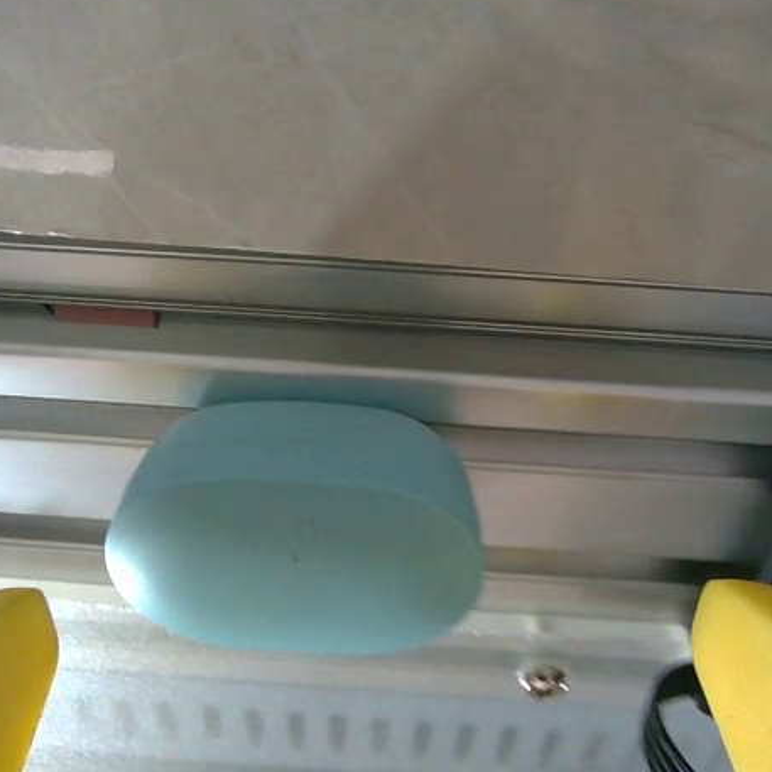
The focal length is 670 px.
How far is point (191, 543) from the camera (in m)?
0.101
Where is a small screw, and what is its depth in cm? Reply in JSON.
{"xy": [546, 683], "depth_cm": 14.7}
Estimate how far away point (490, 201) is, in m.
0.092
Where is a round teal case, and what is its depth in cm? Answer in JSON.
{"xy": [296, 549], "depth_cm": 10.1}
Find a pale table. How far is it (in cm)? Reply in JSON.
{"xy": [419, 98], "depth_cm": 8.4}
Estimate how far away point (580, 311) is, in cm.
10.2
